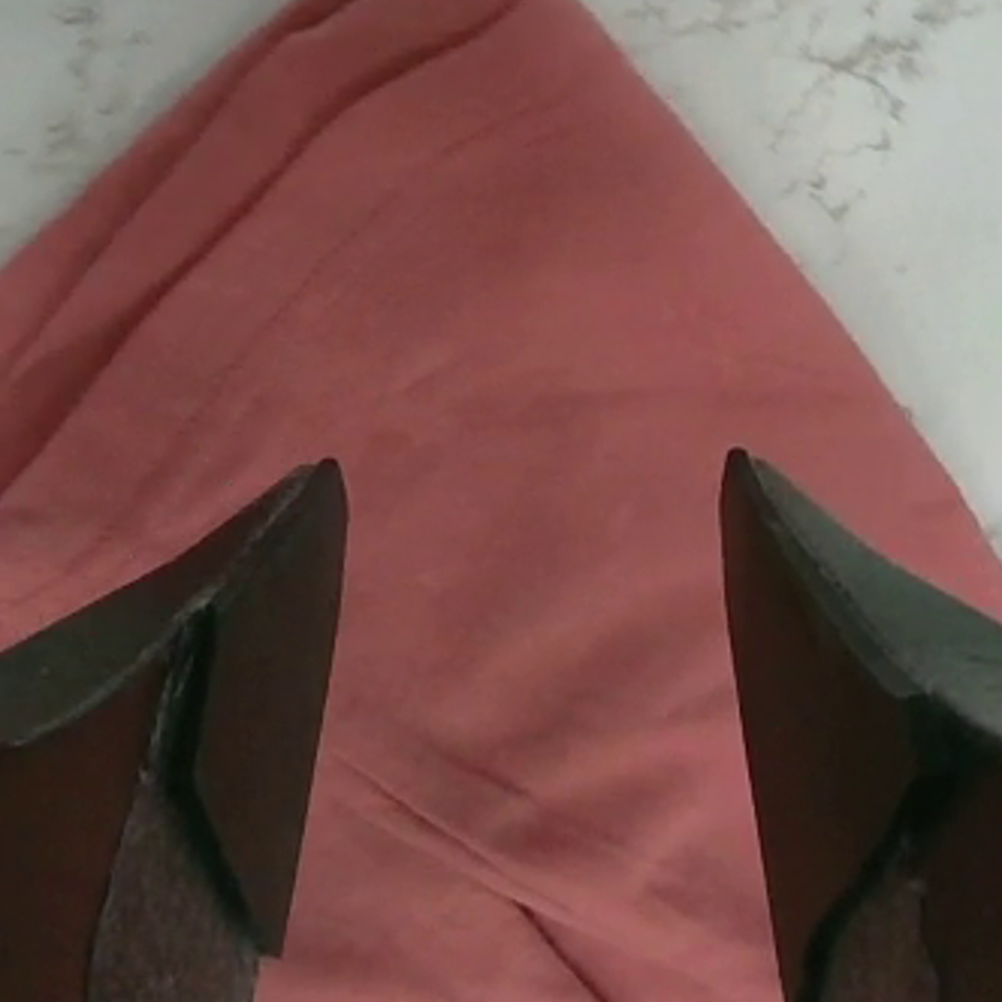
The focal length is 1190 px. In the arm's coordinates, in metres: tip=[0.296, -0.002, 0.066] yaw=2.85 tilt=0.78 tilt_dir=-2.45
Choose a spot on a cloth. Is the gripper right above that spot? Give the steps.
Cloth: pixel (424, 248)
Going straight down, the gripper lands at: (368, 385)
Gap right in the picture ≈ 0.010 m
Gap up in the picture ≈ 0.023 m
Picture right, in the arm's axes = (cos(yaw), sin(yaw)) = (cos(2.85), sin(2.85)) = (-0.958, 0.287)
Picture up, in the arm's axes = (-sin(yaw), cos(yaw)) = (-0.287, -0.958)
Move = gap right × picture right + gap up × picture up = 0.010 × (-0.958, 0.287) + 0.023 × (-0.287, -0.958) = (-0.016, -0.019) m
Goal = tip + move = (0.296, -0.002) + (-0.016, -0.019) = (0.280, -0.021) m
Distance to move = √((-0.016)² + (-0.019)²) = 0.025 m
Lined up (within 0.02 m)? 0.025 ≥ 0.02, so no
